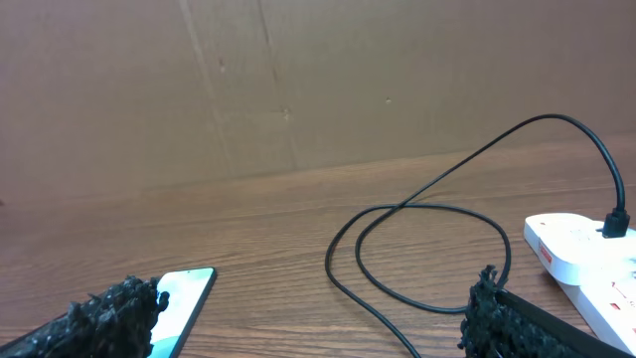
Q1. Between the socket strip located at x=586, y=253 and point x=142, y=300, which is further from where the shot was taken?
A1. The socket strip located at x=586, y=253.

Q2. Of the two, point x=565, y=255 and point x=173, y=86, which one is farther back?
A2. Point x=173, y=86.

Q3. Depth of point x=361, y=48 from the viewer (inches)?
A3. About 21.8 inches.

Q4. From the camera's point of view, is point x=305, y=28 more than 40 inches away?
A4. No.

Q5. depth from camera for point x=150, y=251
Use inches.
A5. About 19.6 inches.

